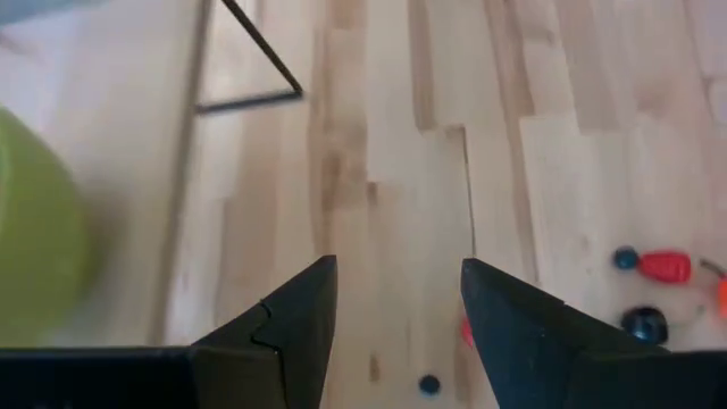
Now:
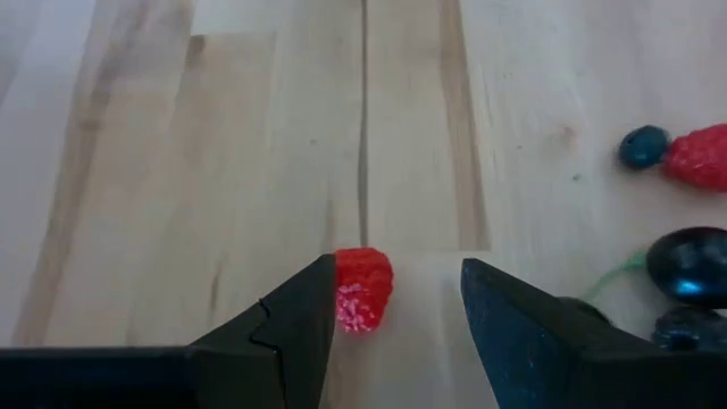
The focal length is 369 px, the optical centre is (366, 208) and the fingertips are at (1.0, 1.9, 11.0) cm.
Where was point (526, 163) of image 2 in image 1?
[563, 260]
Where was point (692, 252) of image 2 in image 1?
[641, 320]
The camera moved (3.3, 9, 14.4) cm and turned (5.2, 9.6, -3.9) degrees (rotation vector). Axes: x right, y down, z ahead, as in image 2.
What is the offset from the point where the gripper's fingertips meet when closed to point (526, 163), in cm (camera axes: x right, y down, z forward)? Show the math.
Same point in image 1: (563, 260)
Lens distortion: small
Corrected for the turn = (563, 260) rotated by (-5.2, -9.6, 3.9) degrees = (487, 300)
Disparity in y = 300 − 163 = 137 px
Pixels from centre = 300 − 208 = 92 px
Depth = (focal length × move down − pixels from centre × move ahead) / disparity = (369 × 9 − 92 × 14.4) / 137 = (3321 − 1324.8) / 137 = 1996.2 / 137 = 14.6 cm
Right of the camera = (x − centre x) × depth / focal length = (526 − 366) × 14.6 / 369 = 6.3 cm
Down from the camera = (y − centre y) × depth / focal length = (163 − 208) × 14.6 / 369 = -1.8 cm
Offset = (right, down, depth) − fingertips = (6.3, -1.8, 14.6) − (1.0, 1.9, 11.0) = (5.3, -3.7, 3.6) cm
Would the fingertips close on that exact spot? no
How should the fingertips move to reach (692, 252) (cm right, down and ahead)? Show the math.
Same point in image 1: (641, 320)
Lens distortion: small
Corrected for the turn = (641, 320) rotated by (-5.2, -9.6, 3.9) degrees = (553, 360)
Disparity in x = 553 − 692 = -139 px
Pixels from centre = 553 − 366 = 187 px
Depth = (focal length × move right − pixels from centre × move ahead) / disparity = (369 × 3.3 − 187 × 14.4) / (-139) = (1217.7 − 2692.8) / (-139) = -1475.1 / (-139) = 10.6 cm
Right of the camera = (x − centre x) × depth / focal length = (692 − 366) × 10.6 / 369 = 9.4 cm
Down from the camera = (y − centre y) × depth / focal length = (252 − 208) × 10.6 / 369 = 1.3 cm
Offset = (right, down, depth) − fingertips = (9.4, 1.3, 10.6) − (1.0, 1.9, 11.0) = (8.4, -0.6, -0.4) cm
Would the fingertips close on that exact spot? no
